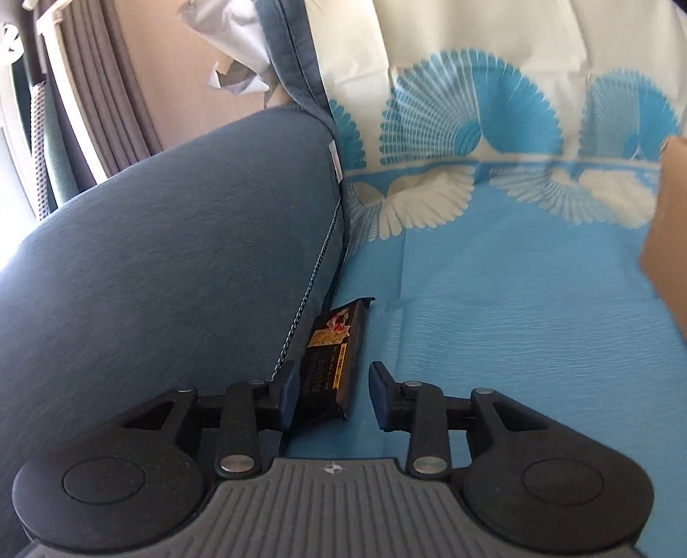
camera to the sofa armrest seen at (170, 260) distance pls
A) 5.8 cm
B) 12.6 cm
B
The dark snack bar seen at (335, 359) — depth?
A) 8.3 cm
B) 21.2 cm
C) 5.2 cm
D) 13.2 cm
B
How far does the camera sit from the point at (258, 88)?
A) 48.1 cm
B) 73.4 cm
A
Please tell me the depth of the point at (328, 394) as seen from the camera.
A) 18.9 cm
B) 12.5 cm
A
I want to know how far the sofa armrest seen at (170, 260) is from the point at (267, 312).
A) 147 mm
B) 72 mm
B
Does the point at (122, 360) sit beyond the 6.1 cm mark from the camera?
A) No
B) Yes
B
